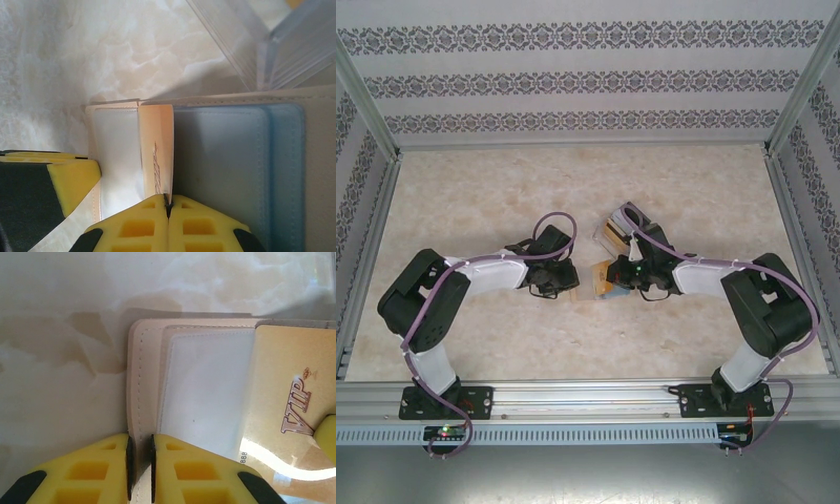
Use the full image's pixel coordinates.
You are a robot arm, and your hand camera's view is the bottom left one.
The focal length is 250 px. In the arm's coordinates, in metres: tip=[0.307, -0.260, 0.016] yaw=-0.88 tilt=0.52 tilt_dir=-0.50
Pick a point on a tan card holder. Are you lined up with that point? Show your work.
Tan card holder: at (145, 360)
Going straight down, the gripper lands at: (142, 446)
Error right in the picture: about 0.002 m
Error up in the picture: about 0.034 m
Picture right, in the arm's axes = (cos(yaw), sin(yaw)) = (cos(-0.88), sin(-0.88)) = (0.637, -0.771)
Picture up, in the arm's axes = (-sin(yaw), cos(yaw)) = (0.771, 0.637)
Move = error right * picture right + error up * picture up = 0.002 * (0.637, -0.771) + 0.034 * (0.771, 0.637) = (0.027, 0.020) m
Target = tip + move = (0.307, -0.260) + (0.027, 0.020) = (0.334, -0.240) m
Length of the move = sqrt(0.027^2 + 0.020^2) = 0.034 m
Lined up (within 0.02 m)? 0.034 >= 0.02, so no
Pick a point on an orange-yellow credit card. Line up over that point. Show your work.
Orange-yellow credit card: at (294, 385)
Going straight down, the gripper lands at: (142, 446)
Error right in the picture: about 0.072 m
Error up in the picture: about 0.015 m
Picture right, in the arm's axes = (cos(yaw), sin(yaw)) = (cos(-0.88), sin(-0.88)) = (0.637, -0.771)
Picture up, in the arm's axes = (-sin(yaw), cos(yaw)) = (0.771, 0.637)
Move = error right * picture right + error up * picture up = 0.072 * (0.637, -0.771) + 0.015 * (0.771, 0.637) = (0.057, -0.046) m
Target = tip + move = (0.307, -0.260) + (0.057, -0.046) = (0.364, -0.306) m
Length of the move = sqrt(0.057^2 + (-0.046)^2) = 0.073 m
Lined up to begin with (within 0.02 m)? 0.073 >= 0.02, so no
